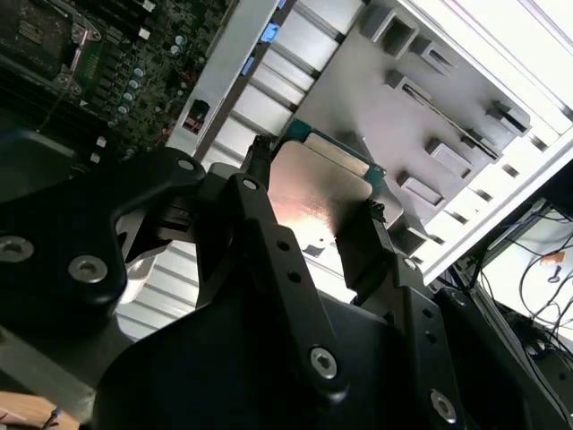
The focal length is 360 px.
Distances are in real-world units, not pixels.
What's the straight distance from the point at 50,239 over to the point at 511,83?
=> Approx. 16.8 inches.
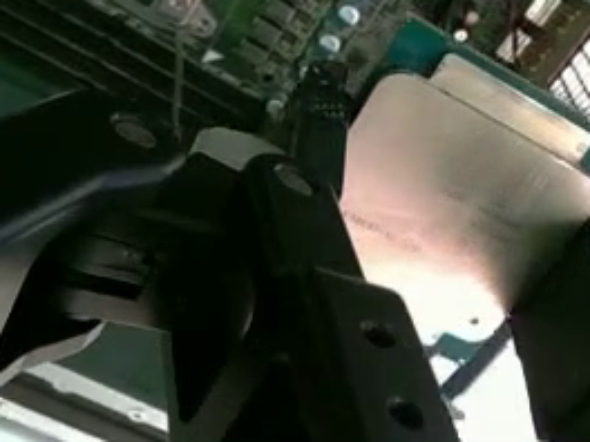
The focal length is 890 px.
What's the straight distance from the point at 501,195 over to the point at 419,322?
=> Approx. 1.1 inches.
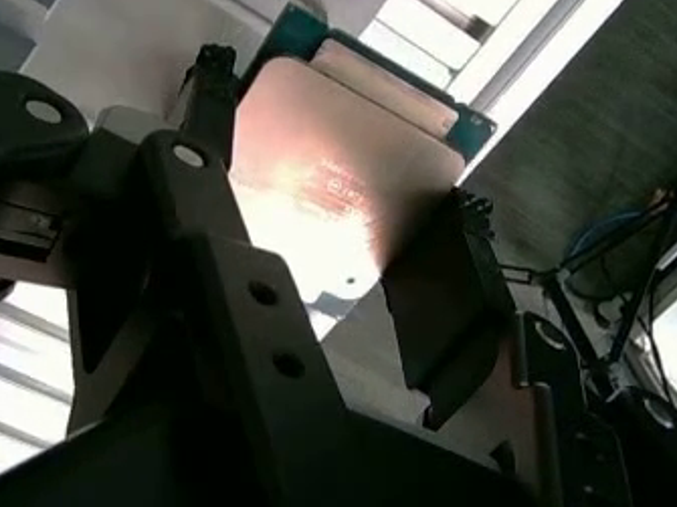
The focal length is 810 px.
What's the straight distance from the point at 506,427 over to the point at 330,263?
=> Approx. 2.4 inches.
